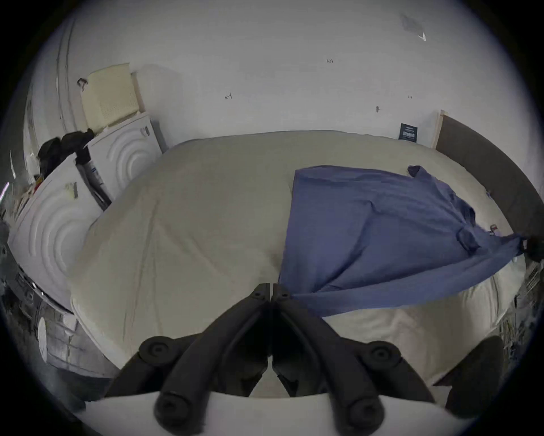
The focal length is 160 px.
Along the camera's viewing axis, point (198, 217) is 15 inches out.
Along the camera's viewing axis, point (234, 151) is 27 inches out.
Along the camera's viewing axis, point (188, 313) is 8 inches out.
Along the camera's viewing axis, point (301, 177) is 16 inches out.
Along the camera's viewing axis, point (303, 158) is 22 inches out.
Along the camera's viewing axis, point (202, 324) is 8 inches out.
